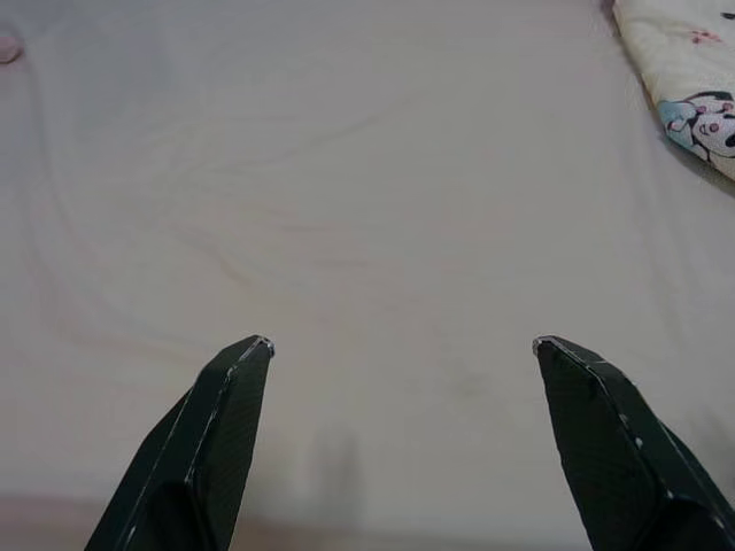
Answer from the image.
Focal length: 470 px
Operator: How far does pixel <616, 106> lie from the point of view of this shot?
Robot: 0.640 m
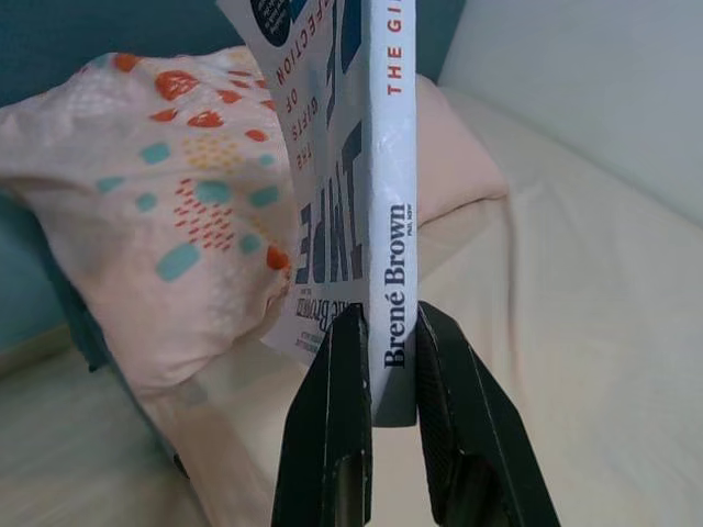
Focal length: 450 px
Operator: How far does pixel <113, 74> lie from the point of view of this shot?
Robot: 0.464 m
